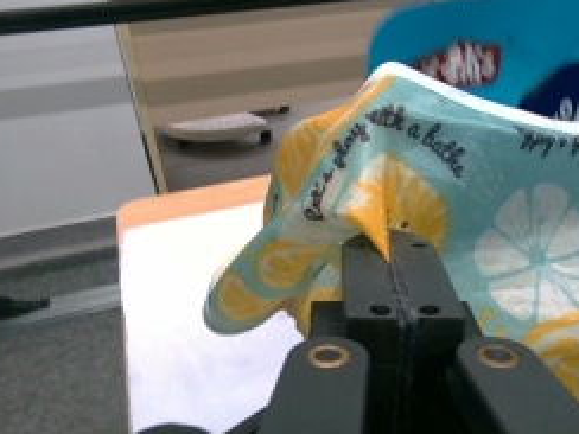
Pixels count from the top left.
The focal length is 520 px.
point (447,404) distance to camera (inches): 3.1
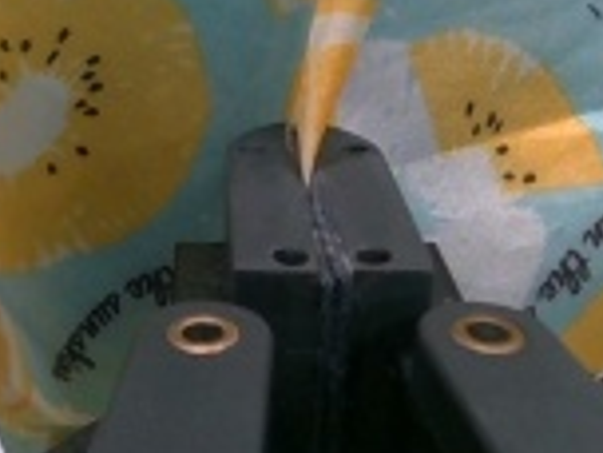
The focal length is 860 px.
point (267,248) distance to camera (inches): 3.3
